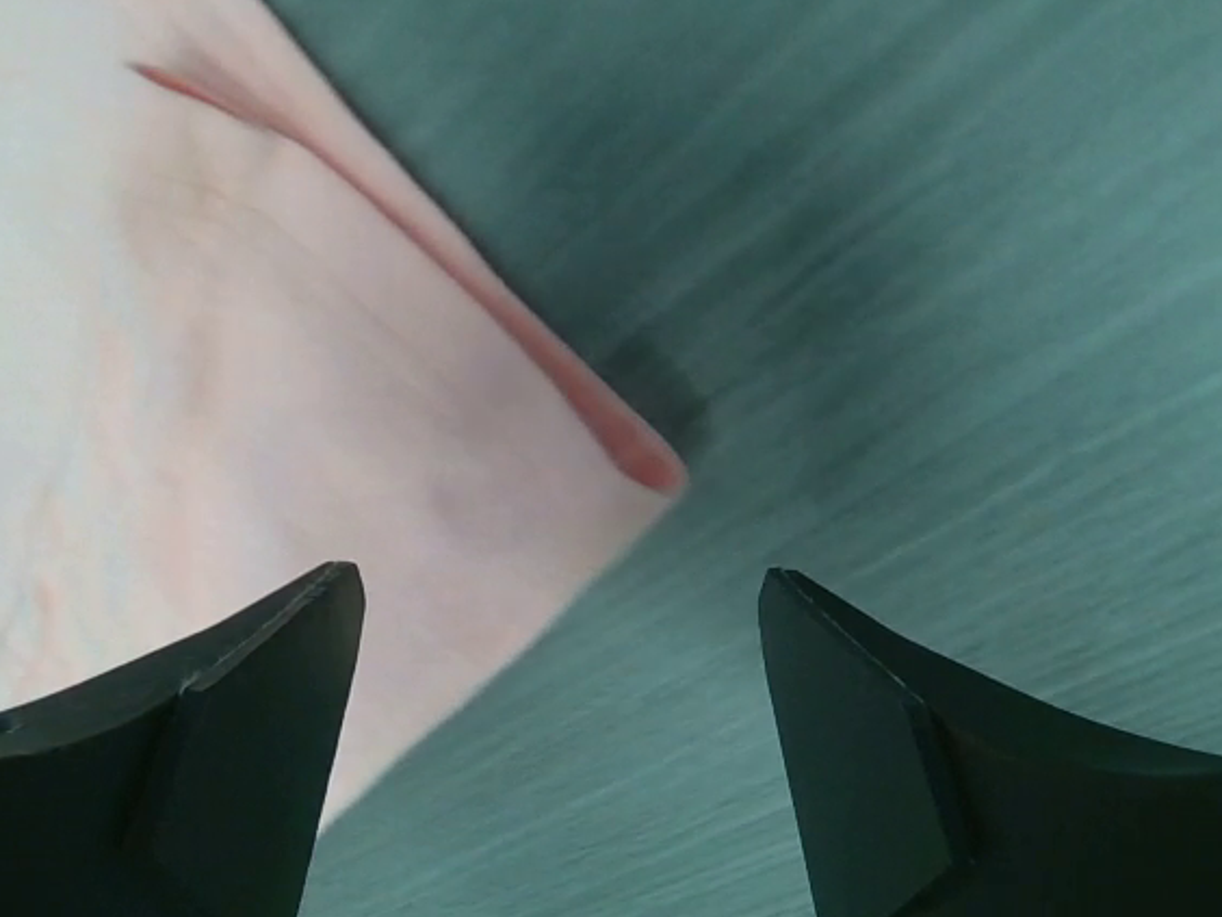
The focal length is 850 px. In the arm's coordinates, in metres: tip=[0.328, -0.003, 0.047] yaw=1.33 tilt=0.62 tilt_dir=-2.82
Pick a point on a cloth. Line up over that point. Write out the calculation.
Cloth: at (200, 360)
Where the gripper would land: (611, 520)
Offset right in the picture ≈ -0.099 m
Offset up in the picture ≈ 0.027 m
Picture right, in the arm's axes = (cos(yaw), sin(yaw)) = (cos(1.33), sin(1.33)) = (0.238, 0.971)
Picture up, in the arm's axes = (-sin(yaw), cos(yaw)) = (-0.971, 0.238)
Move = offset right × picture right + offset up × picture up = -0.099 × (0.238, 0.971) + 0.027 × (-0.971, 0.238) = (-0.050, -0.090) m
New position = tip + move = (0.328, -0.003) + (-0.050, -0.090) = (0.278, -0.093) m
Distance to move = √((-0.050)² + (-0.090)²) = 0.103 m
Lined up before moving (within 0.02 m)? 0.103 ≥ 0.02, so no
